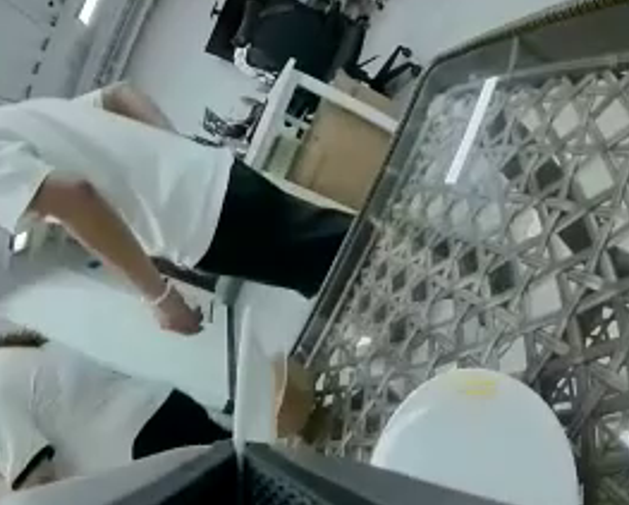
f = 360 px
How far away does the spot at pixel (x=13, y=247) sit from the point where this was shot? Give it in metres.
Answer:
2.59 metres.
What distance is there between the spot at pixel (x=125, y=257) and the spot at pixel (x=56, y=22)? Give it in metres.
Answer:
3.47 metres.
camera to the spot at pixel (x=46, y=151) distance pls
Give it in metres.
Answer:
0.57 metres.
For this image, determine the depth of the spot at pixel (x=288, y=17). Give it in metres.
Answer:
2.28 metres.
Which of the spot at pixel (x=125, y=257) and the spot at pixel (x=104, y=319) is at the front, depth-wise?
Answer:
The spot at pixel (x=125, y=257).
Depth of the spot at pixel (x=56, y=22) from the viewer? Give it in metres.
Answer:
2.50 metres.
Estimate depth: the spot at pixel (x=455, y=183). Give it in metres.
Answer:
0.34 metres.
